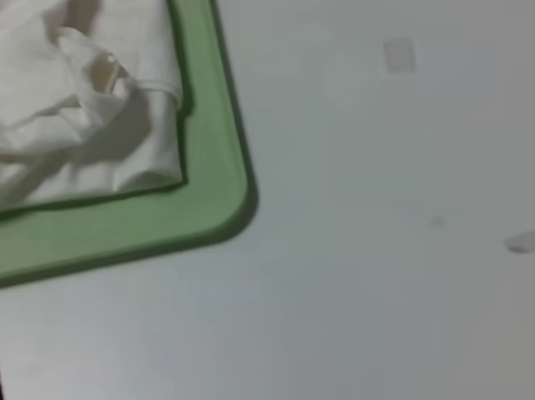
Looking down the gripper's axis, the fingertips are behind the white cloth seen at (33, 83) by 0.341 metres.
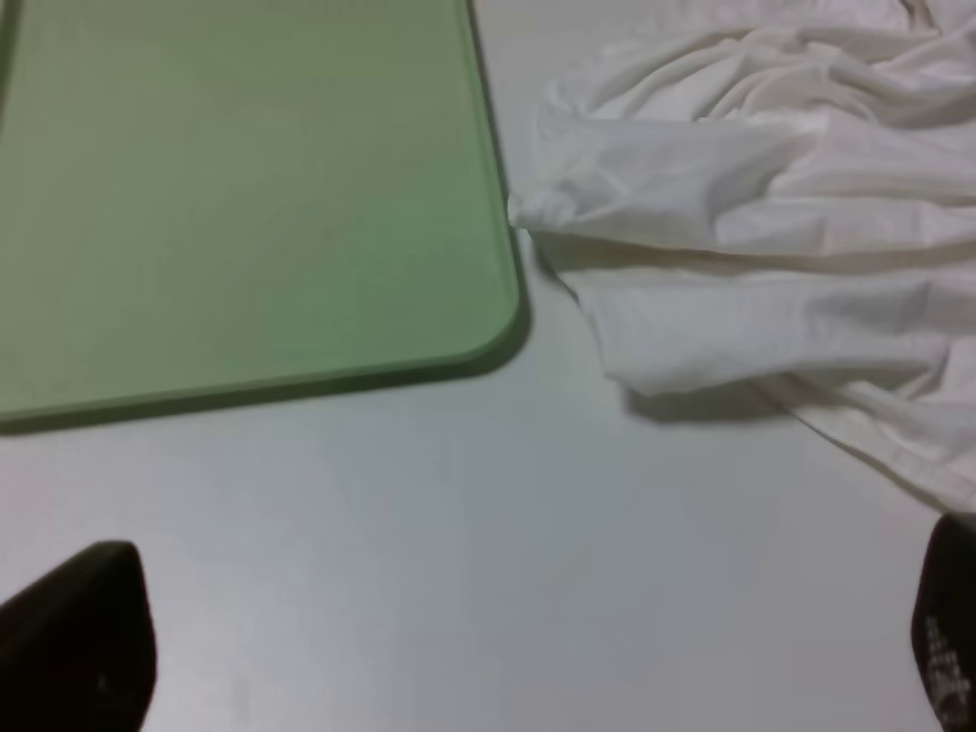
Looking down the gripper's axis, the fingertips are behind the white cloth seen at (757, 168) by 0.341 metres.
